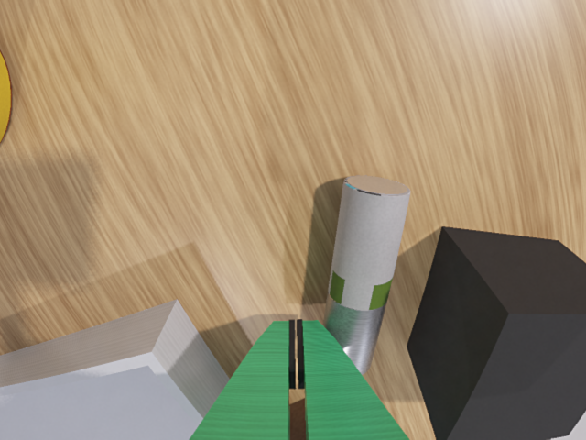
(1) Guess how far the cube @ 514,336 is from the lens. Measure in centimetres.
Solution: about 8.7 cm
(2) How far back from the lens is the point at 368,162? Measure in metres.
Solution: about 0.128 m
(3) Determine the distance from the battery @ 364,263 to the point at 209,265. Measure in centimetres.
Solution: about 5.8 cm
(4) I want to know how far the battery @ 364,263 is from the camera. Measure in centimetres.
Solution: about 11.8 cm
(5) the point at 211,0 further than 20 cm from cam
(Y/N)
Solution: N
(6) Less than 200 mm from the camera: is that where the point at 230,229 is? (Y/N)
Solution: Y
